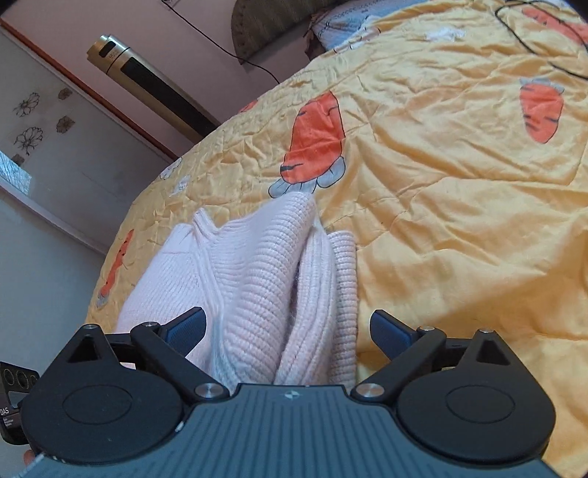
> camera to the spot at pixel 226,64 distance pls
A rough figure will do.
1.08 metres, roughly.
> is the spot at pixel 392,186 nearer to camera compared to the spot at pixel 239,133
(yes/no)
Yes
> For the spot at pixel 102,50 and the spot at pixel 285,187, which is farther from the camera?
The spot at pixel 102,50 is the more distant one.
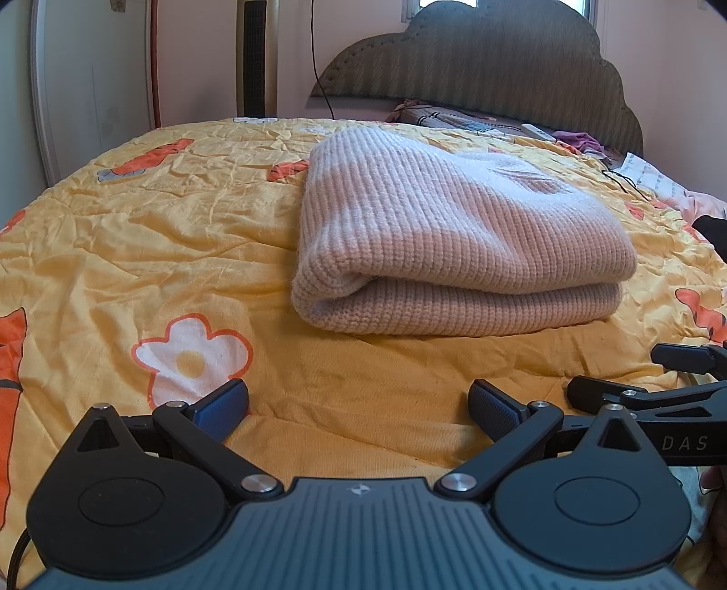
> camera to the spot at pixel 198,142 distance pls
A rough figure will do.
0.48 metres, roughly.
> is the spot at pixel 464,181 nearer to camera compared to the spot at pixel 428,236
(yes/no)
No
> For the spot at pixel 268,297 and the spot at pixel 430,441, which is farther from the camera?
The spot at pixel 268,297 is the more distant one.
